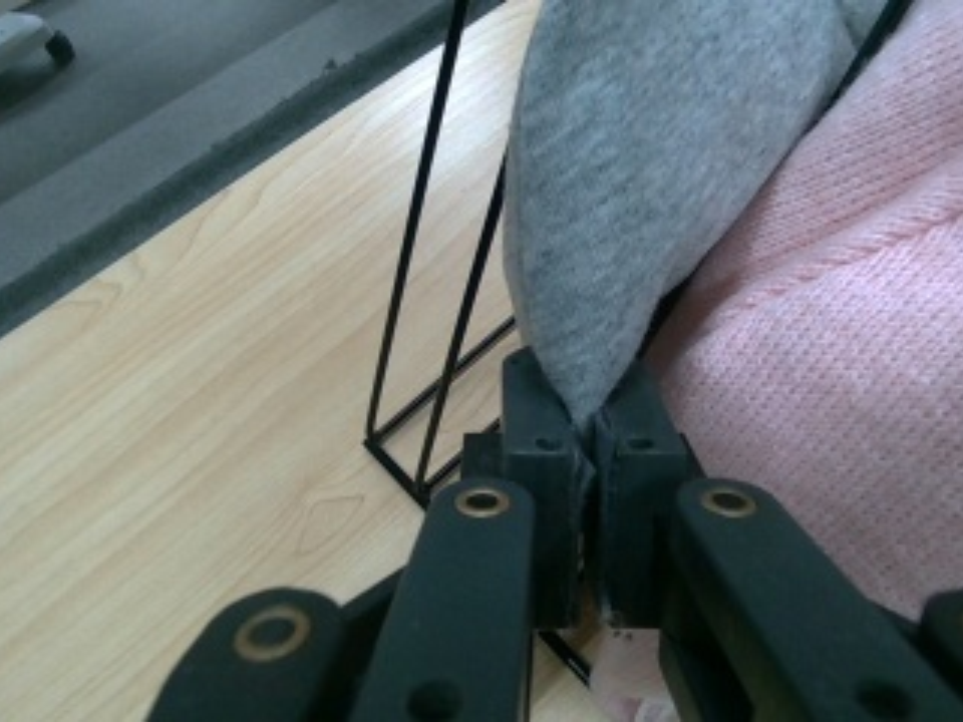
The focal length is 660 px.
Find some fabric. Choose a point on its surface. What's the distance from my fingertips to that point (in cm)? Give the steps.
Where the fingertips would meet: at (556, 404), depth ≈ 11.4 cm
Fabric: at (675, 91), depth ≈ 8.5 cm
Ahead = object depth - fingertip depth = 8.5 - 11.4 = -2.9 cm
Right of the fingertips ≈ 1.3 cm
Down from the fingertips ≈ -4.2 cm
Total distance = √(ahead² + right² + down²) = √((-2.9)² + 1.3² + (-4.2)²) = 5.3 cm
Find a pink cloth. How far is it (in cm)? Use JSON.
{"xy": [895, 356], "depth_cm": 8.8}
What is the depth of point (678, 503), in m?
0.071
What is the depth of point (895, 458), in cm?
9.0
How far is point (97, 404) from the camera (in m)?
0.281
